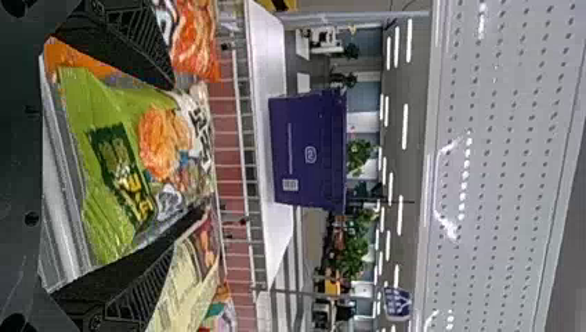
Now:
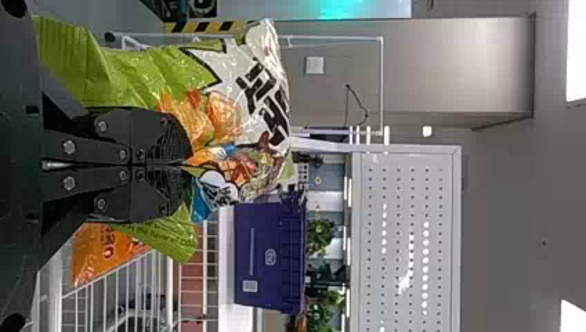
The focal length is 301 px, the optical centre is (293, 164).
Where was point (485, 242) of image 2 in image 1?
hidden
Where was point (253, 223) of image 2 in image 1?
[290, 118]
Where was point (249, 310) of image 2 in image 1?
[290, 212]
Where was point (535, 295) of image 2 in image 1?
out of view
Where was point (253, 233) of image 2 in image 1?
[291, 129]
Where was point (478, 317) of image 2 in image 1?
hidden
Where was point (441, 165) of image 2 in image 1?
out of view
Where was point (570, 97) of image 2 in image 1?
out of view
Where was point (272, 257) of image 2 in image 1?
[313, 155]
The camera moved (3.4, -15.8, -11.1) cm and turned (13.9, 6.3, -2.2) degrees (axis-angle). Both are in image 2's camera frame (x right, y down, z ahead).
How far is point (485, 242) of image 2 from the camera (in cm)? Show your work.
Match in image 1: hidden, so can't triangulate
Estimated depth ≈ 259.7 cm
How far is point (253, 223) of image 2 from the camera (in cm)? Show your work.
Match in image 1: (290, 118)
Lens distortion: small
Corrected for the turn = (290, 118) rotated by (-13.9, -6.3, 2.2) degrees = (257, 191)
Parallax in y = 191 − 223 = -32 px
Pixels from centre = 191 − 164 = 27 px
Depth = (focal length × move down − pixels from centre × move ahead) ÷ parallax = (301 × (-15.8) − 27 × (-11.1)) ÷ (-32) = (-4755.8 − (-299.7)) ÷ (-32) = -4456.1 ÷ (-32) = 139.3 cm
